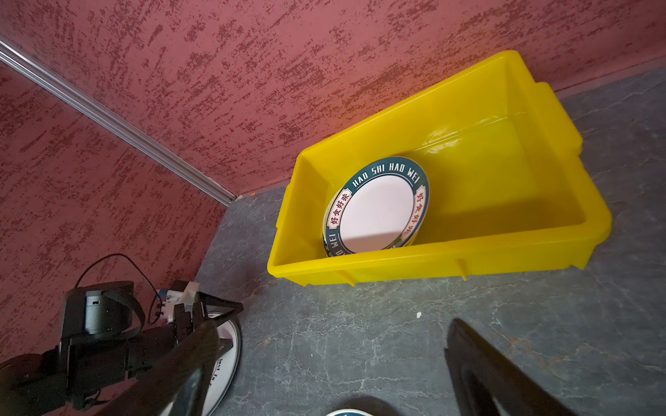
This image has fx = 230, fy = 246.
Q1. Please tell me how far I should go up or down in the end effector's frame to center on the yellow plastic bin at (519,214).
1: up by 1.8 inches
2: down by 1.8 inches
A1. 2: down by 1.8 inches

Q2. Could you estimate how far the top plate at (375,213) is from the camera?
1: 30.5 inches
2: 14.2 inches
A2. 2: 14.2 inches

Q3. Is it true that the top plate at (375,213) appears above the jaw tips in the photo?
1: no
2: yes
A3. 2: yes

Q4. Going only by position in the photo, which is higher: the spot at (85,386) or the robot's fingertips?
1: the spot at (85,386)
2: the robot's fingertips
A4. 2: the robot's fingertips

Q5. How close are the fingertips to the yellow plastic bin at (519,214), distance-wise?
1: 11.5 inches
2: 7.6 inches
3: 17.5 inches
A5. 1: 11.5 inches

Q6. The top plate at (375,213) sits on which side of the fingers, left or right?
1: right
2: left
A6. 1: right

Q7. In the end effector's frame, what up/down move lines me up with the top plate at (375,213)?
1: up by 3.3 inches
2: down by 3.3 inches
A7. 2: down by 3.3 inches

